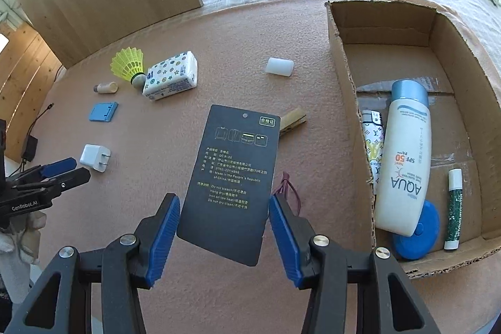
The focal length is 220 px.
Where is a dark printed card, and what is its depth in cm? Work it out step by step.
Location: (236, 166)
Opposite edges: (215, 254), (247, 109)
Size in pixels = √((247 - 215)² + (254 - 109)²) = 148 px
Physical size ≈ 8.4 cm
Distance = focal length × physical size / size in pixels = 220 × 8.4 / 148 = 12.5 cm
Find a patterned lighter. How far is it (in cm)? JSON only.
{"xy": [373, 145], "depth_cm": 15.3}
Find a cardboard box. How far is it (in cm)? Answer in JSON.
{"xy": [345, 67], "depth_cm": 15.0}
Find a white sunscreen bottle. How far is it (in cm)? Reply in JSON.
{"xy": [404, 159], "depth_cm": 11.8}
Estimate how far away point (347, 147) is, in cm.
17.8
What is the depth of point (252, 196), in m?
0.11
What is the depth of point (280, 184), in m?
0.19
